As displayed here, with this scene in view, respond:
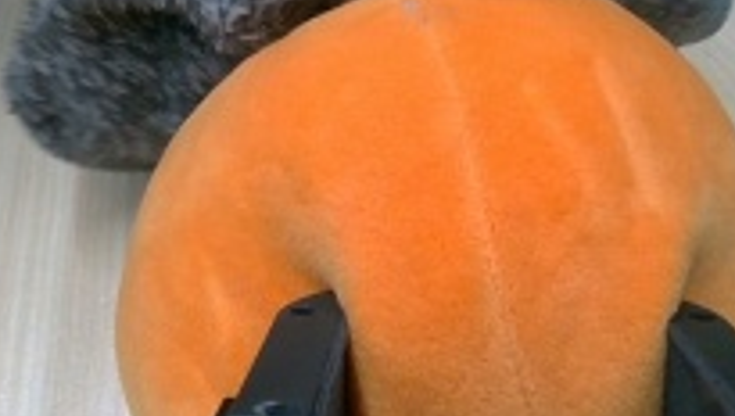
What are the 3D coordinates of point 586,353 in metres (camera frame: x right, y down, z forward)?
(0.024, 0.016, 0.083)

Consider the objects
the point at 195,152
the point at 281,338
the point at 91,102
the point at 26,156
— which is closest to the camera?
the point at 281,338

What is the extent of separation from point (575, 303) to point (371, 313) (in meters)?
0.023

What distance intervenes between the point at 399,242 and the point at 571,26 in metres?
0.038

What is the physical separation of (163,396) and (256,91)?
45mm

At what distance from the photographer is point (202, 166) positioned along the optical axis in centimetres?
10.9

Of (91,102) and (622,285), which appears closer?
(622,285)

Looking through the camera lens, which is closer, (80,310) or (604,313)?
(604,313)

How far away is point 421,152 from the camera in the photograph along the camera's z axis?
0.297ft

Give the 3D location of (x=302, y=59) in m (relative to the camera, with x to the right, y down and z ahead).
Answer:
(-0.008, -0.019, 0.106)

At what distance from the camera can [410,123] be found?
0.304 ft

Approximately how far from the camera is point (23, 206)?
25.1cm

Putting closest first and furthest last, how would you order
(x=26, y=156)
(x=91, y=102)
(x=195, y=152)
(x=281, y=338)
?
(x=281, y=338) → (x=195, y=152) → (x=91, y=102) → (x=26, y=156)

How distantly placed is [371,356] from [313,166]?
0.024 meters

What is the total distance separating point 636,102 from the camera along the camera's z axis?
96 millimetres

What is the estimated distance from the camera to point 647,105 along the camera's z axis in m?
0.097

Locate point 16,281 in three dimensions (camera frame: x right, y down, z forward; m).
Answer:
(-0.100, 0.021, 0.227)

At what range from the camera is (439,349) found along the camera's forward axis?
83 mm

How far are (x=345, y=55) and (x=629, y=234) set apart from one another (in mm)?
42

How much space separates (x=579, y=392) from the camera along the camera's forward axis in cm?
8.2

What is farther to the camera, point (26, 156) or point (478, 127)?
point (26, 156)

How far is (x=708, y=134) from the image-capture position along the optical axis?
103 mm

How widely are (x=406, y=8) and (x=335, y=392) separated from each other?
5.3 cm
